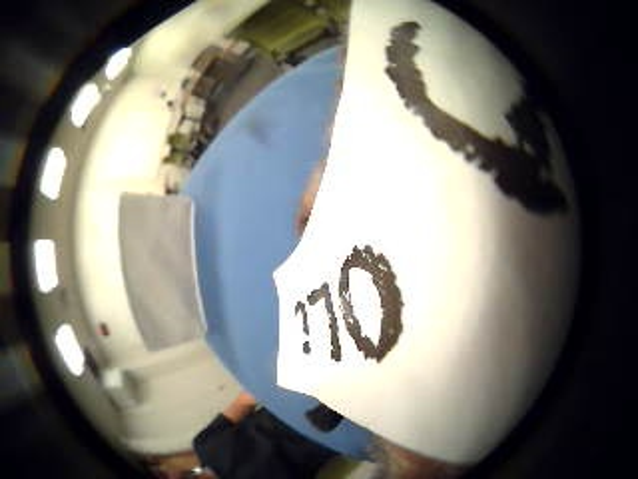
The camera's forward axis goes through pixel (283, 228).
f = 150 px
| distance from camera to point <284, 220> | 12.7 cm |
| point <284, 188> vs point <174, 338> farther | point <174, 338> |
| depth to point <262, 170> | 14.6 cm |
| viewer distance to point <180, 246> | 26.5 cm |
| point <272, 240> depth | 13.7 cm |
